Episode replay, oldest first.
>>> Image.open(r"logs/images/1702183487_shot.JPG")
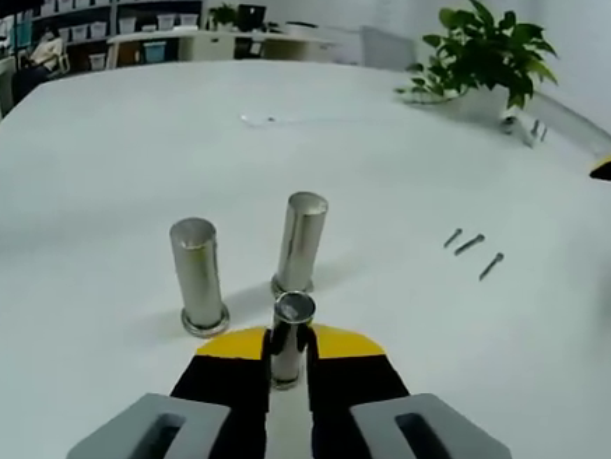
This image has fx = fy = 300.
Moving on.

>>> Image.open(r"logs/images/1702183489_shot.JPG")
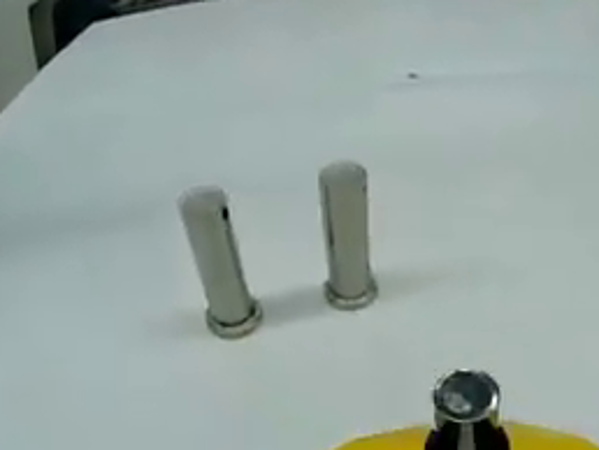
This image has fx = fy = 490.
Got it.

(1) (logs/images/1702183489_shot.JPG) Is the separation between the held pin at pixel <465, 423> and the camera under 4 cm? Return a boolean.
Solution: False
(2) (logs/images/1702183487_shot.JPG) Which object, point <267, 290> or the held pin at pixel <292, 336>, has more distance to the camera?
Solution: Point <267, 290>
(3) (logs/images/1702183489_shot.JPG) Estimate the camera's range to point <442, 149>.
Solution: 33.6 cm
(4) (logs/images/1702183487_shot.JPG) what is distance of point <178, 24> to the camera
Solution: 363.7 cm
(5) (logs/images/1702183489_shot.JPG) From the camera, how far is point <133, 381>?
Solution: 20.3 cm
